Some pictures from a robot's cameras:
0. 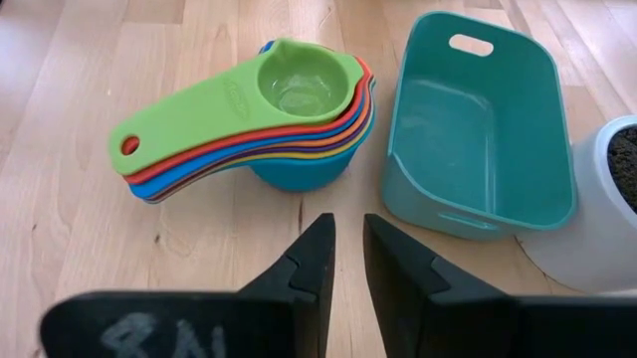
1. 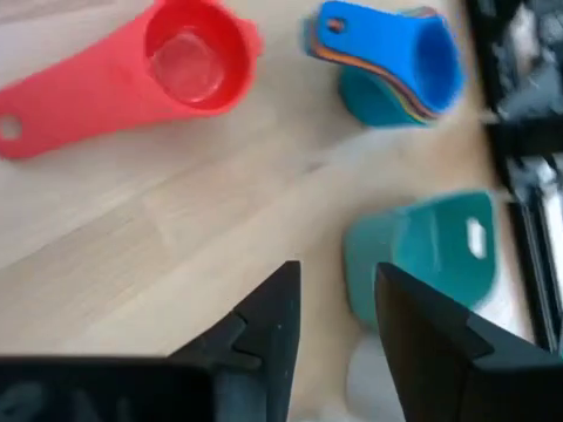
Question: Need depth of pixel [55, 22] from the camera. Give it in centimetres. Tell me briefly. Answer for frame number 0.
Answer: Estimated at 25.1cm.

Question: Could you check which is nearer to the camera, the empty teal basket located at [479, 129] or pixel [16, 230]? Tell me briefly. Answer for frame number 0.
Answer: pixel [16, 230]

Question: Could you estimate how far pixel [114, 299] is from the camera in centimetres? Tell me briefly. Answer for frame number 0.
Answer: It's about 3.3cm away.

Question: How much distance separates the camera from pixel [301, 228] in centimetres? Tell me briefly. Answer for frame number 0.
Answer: 20.5cm from the camera.

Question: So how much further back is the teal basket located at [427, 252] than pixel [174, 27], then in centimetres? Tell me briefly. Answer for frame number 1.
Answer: Around 17.6cm deeper.

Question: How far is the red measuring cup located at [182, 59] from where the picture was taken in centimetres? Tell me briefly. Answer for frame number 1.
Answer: Maybe 20.2cm.

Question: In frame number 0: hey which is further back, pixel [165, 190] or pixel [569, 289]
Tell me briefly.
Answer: Pixel [569, 289] is more distant.

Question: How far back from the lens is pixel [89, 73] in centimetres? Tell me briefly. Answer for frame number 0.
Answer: About 23.5cm from the camera.

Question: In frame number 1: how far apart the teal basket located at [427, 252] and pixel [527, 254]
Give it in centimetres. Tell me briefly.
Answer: 24.2cm

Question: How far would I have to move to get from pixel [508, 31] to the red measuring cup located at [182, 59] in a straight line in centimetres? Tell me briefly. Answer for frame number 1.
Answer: Estimated: 38.6cm.

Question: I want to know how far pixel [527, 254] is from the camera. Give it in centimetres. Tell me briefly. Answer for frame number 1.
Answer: Estimated at 50.6cm.

